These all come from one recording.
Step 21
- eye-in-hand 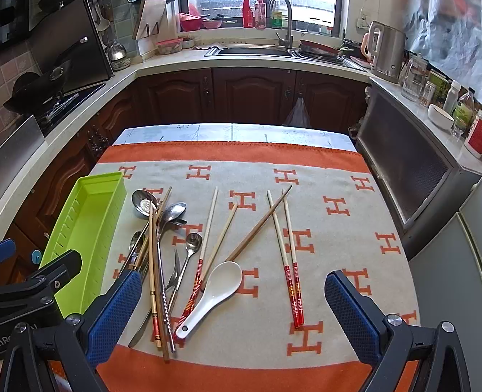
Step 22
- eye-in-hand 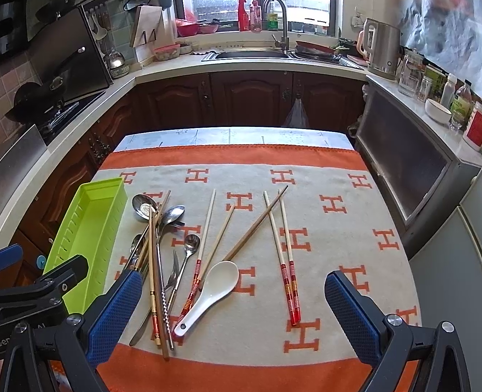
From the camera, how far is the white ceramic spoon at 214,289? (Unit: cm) 28.3 cm
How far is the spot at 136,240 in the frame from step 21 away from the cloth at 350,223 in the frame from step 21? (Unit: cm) 36.5 cm
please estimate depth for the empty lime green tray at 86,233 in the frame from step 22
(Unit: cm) 35.4 cm
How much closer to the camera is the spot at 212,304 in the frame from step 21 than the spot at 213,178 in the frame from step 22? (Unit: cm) 18.9 cm
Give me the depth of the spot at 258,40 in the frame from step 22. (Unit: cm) 116.4 cm
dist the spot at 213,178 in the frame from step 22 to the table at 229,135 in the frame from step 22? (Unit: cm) 17.9 cm
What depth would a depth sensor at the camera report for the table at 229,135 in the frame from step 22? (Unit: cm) 57.3 cm
